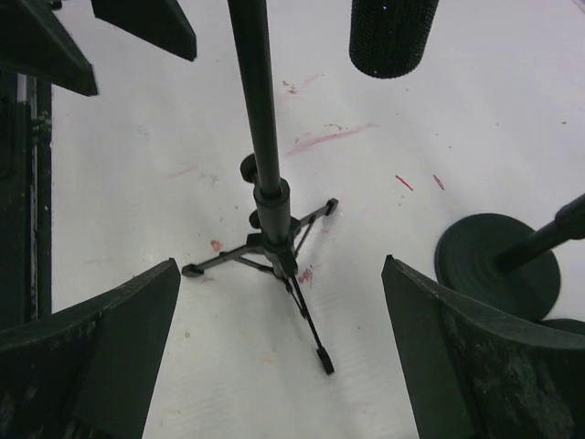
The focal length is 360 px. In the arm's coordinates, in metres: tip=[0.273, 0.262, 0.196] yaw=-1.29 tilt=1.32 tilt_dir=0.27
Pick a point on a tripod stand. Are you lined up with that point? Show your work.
Tripod stand: pixel (271, 219)
Going straight down, the gripper lands at: (286, 335)
Gap right in the image ≈ -0.006 m
Gap up in the image ≈ 0.042 m
Image right, in the arm's axes = (cos(yaw), sin(yaw)) = (cos(-1.29), sin(-1.29)) = (0.277, -0.961)
Image up, in the arm's axes = (-sin(yaw), cos(yaw)) = (0.961, 0.277)
Move = gap right × image right + gap up × image up = -0.006 × (0.277, -0.961) + 0.042 × (0.961, 0.277) = (0.039, 0.017) m
Target = tip + move = (0.273, 0.262) + (0.039, 0.017) = (0.312, 0.279) m
Length of the move = √(0.039² + 0.017²) = 0.043 m
Lined up (within 0.02 m)? 0.043 ≥ 0.02, so no
